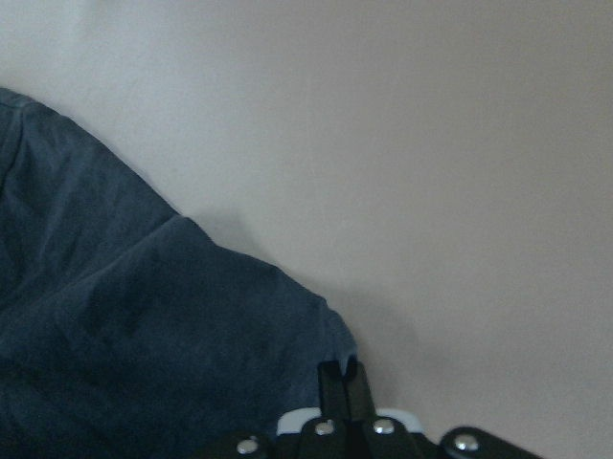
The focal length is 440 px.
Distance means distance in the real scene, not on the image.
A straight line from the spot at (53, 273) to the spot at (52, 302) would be 2.7 centimeters long.
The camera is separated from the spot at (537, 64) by 22.6 centimeters.
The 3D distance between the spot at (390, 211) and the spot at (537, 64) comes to 10.8 centimeters.
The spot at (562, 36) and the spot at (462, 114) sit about 6.6 centimeters from each other.
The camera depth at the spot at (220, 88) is 25.9 centimeters.
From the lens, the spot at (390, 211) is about 21.8 centimeters away.
